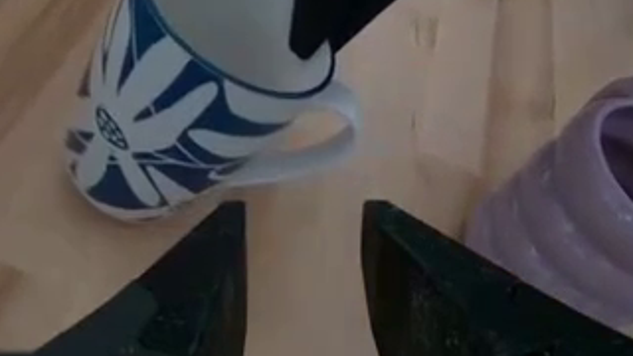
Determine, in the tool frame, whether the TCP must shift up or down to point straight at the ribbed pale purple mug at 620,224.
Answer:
down
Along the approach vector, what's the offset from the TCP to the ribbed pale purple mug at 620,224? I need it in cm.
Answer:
12.7 centimetres
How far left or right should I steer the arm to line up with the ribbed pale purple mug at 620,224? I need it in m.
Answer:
right by 0.134 metres
